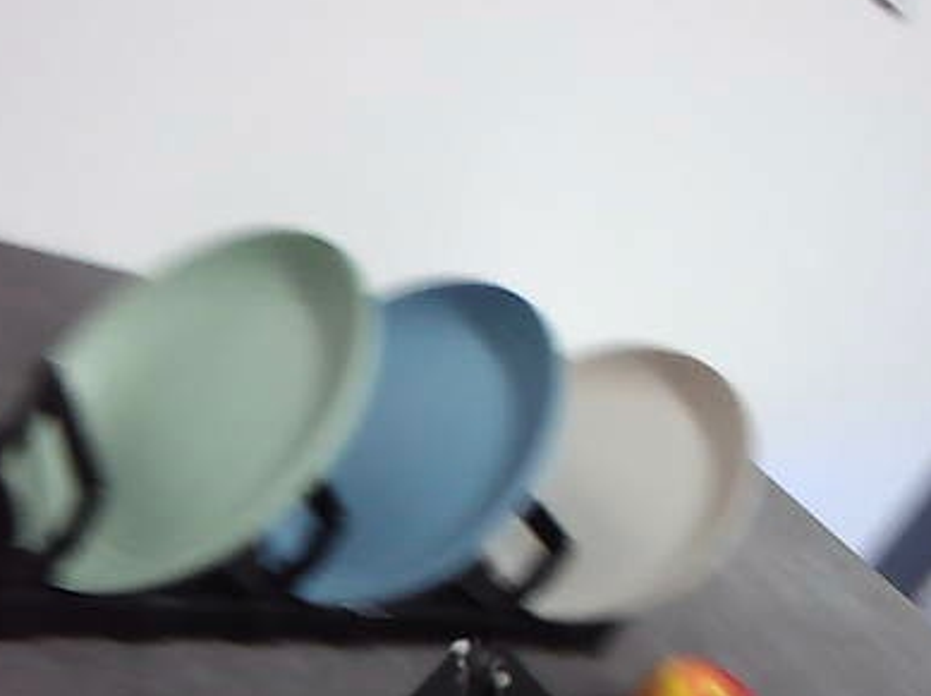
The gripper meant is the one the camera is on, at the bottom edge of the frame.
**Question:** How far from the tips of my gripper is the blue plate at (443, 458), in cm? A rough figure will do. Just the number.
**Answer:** 43

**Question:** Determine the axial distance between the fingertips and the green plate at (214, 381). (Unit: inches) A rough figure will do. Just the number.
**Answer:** 15

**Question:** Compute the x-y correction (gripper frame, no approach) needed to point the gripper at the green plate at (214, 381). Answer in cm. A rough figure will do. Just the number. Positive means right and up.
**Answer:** -13, -8

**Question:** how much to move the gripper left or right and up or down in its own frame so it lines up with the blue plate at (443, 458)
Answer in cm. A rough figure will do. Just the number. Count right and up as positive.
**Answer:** -2, -12

